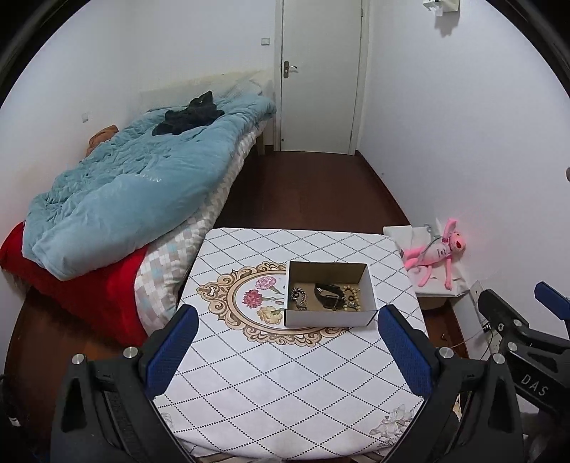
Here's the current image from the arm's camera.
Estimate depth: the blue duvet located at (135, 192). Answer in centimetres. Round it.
around 46 cm
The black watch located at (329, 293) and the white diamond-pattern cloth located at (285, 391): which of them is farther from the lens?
the black watch
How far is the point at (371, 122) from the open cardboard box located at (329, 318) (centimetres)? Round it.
around 203 cm
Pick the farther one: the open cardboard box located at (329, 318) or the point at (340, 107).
the point at (340, 107)
